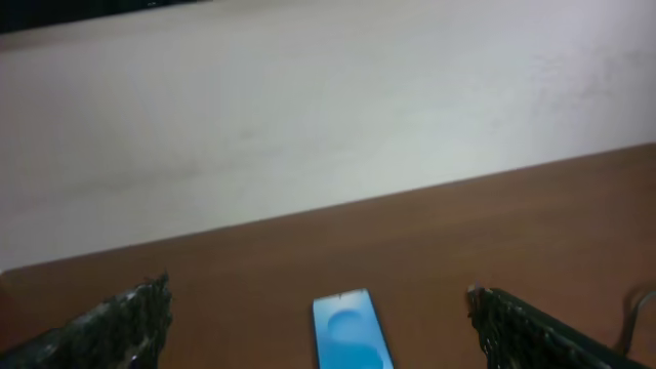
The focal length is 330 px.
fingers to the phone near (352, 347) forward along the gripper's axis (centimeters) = 17.8
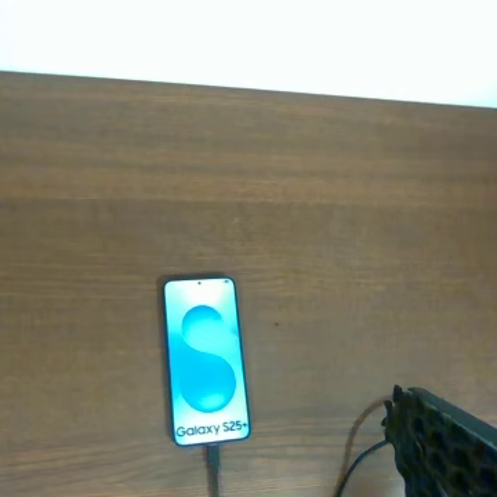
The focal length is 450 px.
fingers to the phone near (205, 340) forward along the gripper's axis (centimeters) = 29.1
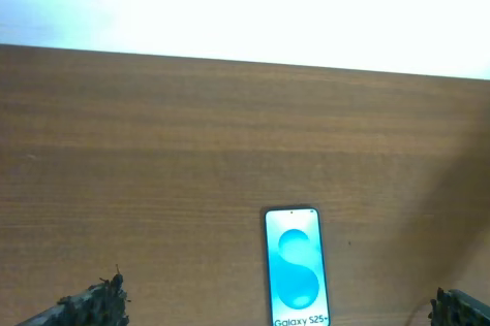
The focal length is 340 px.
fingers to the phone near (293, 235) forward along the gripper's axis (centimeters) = 30.7
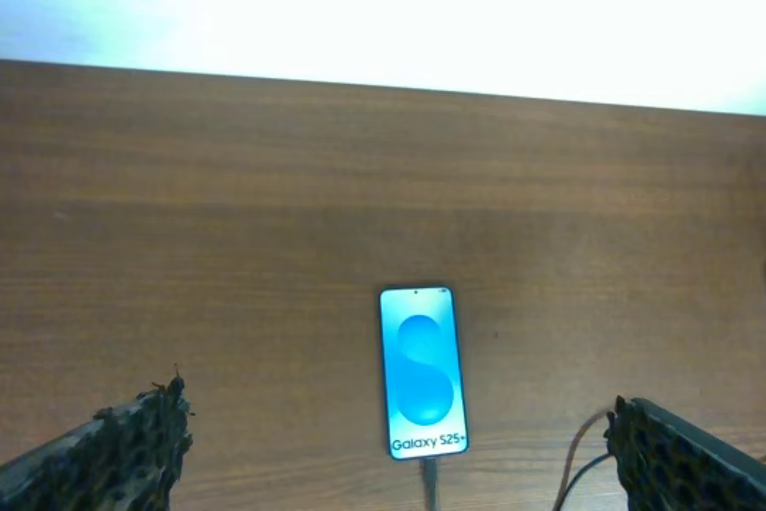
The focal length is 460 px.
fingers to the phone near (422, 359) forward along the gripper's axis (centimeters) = 28.5
